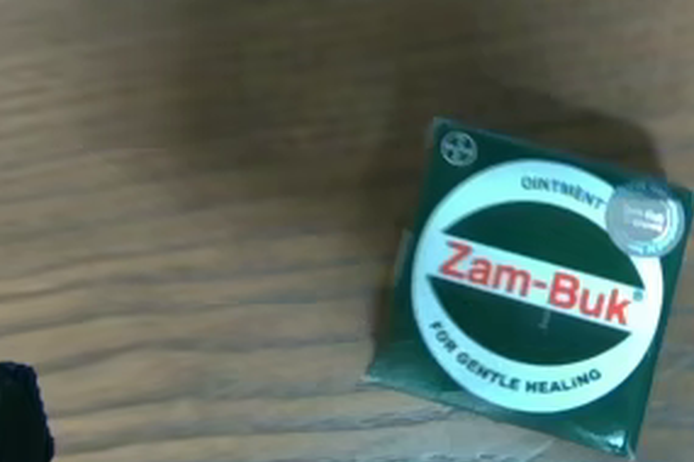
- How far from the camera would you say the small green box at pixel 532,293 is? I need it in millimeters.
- 176 mm.
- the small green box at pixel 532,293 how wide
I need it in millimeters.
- 60 mm.
